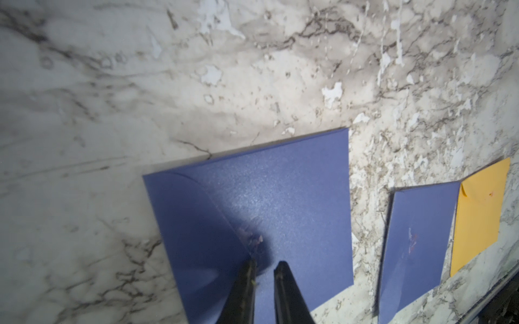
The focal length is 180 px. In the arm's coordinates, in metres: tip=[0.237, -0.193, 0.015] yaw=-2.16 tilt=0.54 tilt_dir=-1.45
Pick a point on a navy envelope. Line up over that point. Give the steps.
Navy envelope: at (262, 204)
Going straight down, the gripper lands at: (259, 263)
Error right in the picture ≈ 0.001 m
Error up in the picture ≈ 0.031 m
Picture right, in the arm's axes = (cos(yaw), sin(yaw)) = (cos(-2.16), sin(-2.16)) = (-0.556, -0.831)
Picture up, in the arm's axes = (-sin(yaw), cos(yaw)) = (0.831, -0.556)
Move = error right × picture right + error up × picture up = 0.001 × (-0.556, -0.831) + 0.031 × (0.831, -0.556) = (0.025, -0.018) m
New position = tip + move = (0.237, -0.193) + (0.025, -0.018) = (0.262, -0.211) m
Length of the move = √(0.025² + (-0.018)²) = 0.031 m
Lined up before moving (within 0.02 m)? 0.031 ≥ 0.02, so no
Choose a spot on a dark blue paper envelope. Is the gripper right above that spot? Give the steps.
Dark blue paper envelope: at (424, 206)
Going straight down, the gripper lands at: (259, 263)
Error right in the picture ≈ 0.156 m
Error up in the picture ≈ 0.008 m
Picture right, in the arm's axes = (cos(yaw), sin(yaw)) = (cos(-2.16), sin(-2.16)) = (-0.556, -0.831)
Picture up, in the arm's axes = (-sin(yaw), cos(yaw)) = (0.831, -0.556)
Move = error right × picture right + error up × picture up = 0.156 × (-0.556, -0.831) + 0.008 × (0.831, -0.556) = (-0.080, -0.134) m
New position = tip + move = (0.237, -0.193) + (-0.080, -0.134) = (0.157, -0.327) m
Length of the move = √((-0.080)² + (-0.134)²) = 0.156 m
Lined up (within 0.02 m)? 0.156 ≥ 0.02, so no
